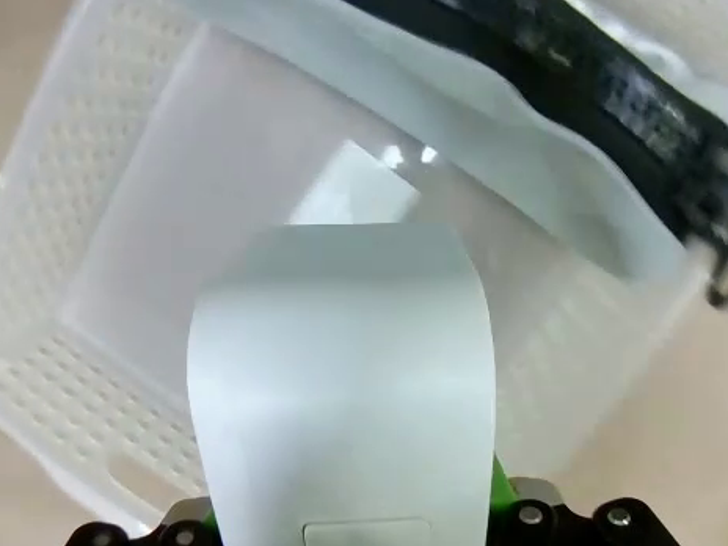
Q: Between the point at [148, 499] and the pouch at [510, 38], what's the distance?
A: 21.5 centimeters
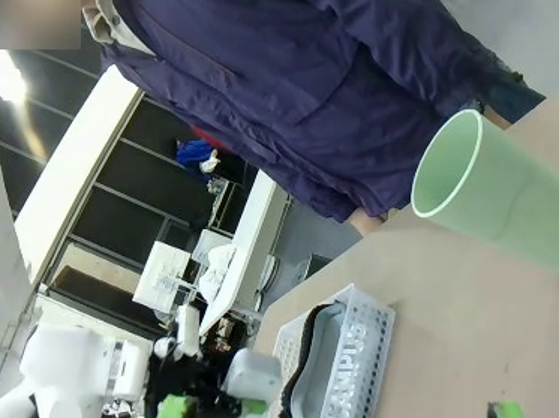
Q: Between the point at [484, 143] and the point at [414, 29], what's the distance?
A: 35.0 centimeters
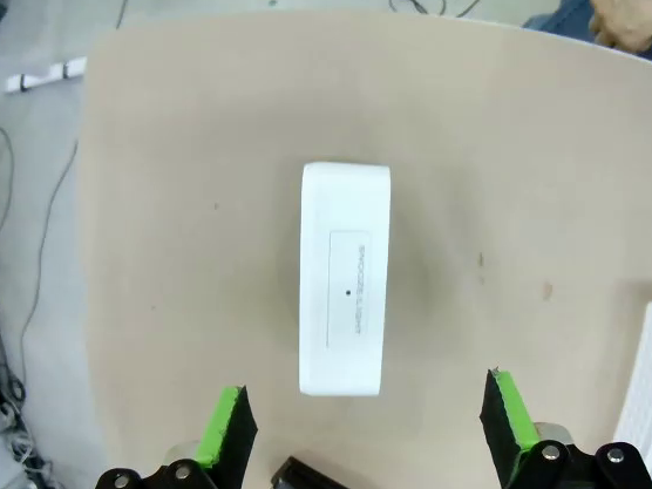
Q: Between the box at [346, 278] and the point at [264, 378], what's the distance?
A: 13.7 centimeters
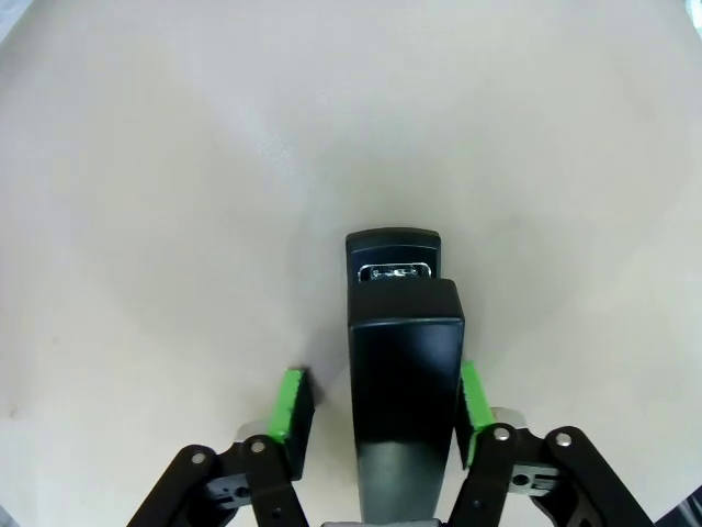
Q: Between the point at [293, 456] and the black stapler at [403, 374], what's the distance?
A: 4.5 centimeters
